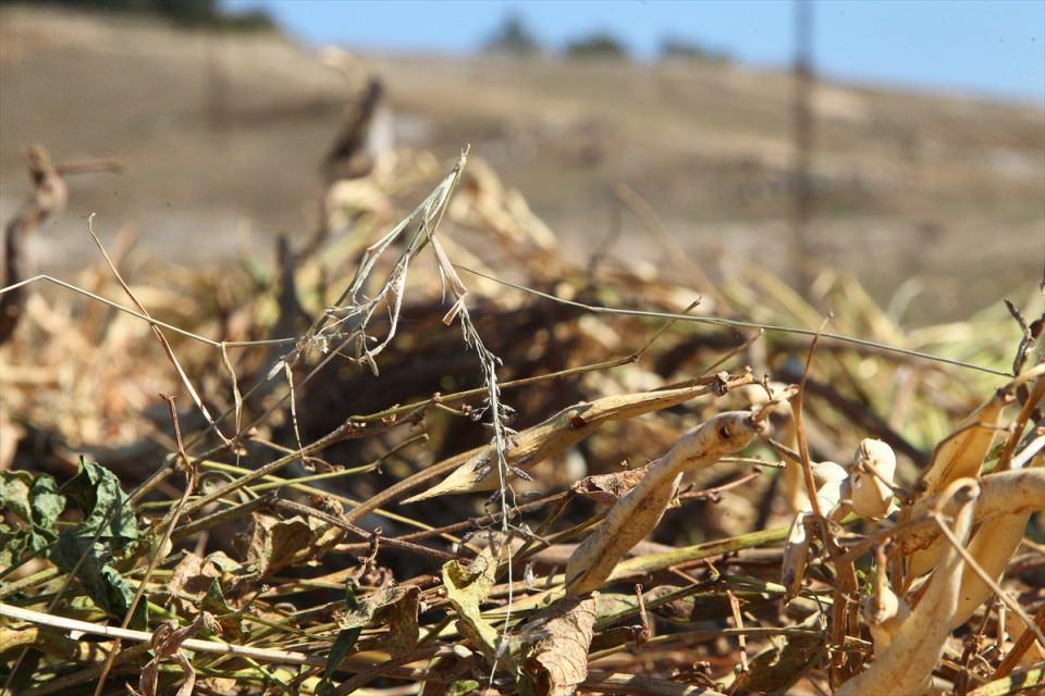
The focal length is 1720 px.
[request] Camera-to-dried seed pod located at x=560, y=437 range (metres)?
[reply] From the look of it, the dried seed pod located at x=560, y=437 is 0.490 metres from the camera.
[request] How far do you reckon point x=19, y=487 is from the dried seed pod located at x=560, y=437 (metres)?
[reply] The real-world distance between point x=19, y=487 and the dried seed pod located at x=560, y=437 is approximately 0.173 metres.
[request] How far away does the green leaf located at x=98, y=575 sit from the point where this was shot (metres)?
[reply] The camera is separated from the green leaf located at x=98, y=575 by 0.497 metres.
[request] distance from camera to the papery pod husk located at x=653, y=498 (metres)?
[reply] From the lens, the papery pod husk located at x=653, y=498 is about 0.458 metres away.
[request] Depth to point x=19, y=487, please. Report lengths in metres.
[reply] From the lens, point x=19, y=487 is about 0.532 metres away.
